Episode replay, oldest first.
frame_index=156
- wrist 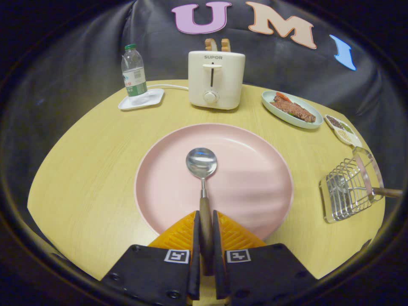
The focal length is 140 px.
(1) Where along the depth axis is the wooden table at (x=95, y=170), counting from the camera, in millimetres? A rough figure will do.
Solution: about 219 millimetres
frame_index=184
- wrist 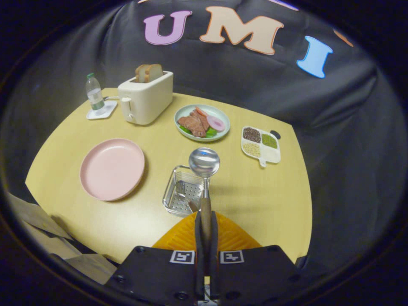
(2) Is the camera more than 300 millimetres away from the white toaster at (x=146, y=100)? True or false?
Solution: true
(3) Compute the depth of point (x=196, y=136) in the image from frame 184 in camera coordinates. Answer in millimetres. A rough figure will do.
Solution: about 427 millimetres
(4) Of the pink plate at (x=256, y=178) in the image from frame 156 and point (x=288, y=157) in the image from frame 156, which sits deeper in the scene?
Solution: point (x=288, y=157) in the image from frame 156
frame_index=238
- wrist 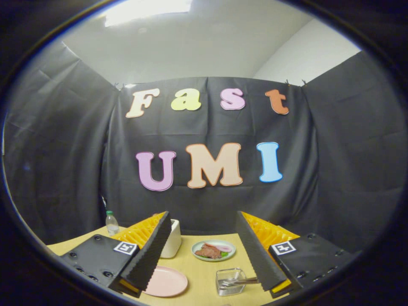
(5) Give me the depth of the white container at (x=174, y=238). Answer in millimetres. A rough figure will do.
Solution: about 493 millimetres
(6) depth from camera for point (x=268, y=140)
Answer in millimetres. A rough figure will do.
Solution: about 835 millimetres
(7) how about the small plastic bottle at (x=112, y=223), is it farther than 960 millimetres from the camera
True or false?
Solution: false
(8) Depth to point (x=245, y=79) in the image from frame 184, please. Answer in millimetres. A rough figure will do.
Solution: about 557 millimetres
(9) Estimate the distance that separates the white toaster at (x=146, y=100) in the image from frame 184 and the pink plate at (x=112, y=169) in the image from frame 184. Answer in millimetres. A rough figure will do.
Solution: about 260 millimetres
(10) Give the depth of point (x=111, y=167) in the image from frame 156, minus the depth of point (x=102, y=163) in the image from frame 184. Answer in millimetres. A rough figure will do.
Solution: -119 millimetres
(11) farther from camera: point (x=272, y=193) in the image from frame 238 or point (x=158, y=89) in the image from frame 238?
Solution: point (x=158, y=89) in the image from frame 238
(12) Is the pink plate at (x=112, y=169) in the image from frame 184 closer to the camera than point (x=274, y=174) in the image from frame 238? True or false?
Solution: true
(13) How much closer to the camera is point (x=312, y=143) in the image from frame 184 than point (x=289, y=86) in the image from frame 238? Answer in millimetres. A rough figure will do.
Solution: 254 millimetres
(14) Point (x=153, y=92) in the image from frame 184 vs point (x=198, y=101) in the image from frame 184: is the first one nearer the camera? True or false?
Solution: true
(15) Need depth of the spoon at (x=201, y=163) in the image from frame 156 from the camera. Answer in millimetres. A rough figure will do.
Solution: about 209 millimetres
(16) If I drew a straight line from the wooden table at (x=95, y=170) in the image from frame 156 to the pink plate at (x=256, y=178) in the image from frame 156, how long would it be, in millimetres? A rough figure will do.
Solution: about 304 millimetres
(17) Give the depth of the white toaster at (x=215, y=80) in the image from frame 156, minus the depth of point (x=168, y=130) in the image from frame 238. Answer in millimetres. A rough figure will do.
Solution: -662 millimetres
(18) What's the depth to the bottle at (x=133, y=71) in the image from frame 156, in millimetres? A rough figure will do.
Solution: about 283 millimetres
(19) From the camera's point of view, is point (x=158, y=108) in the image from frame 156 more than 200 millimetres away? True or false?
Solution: true
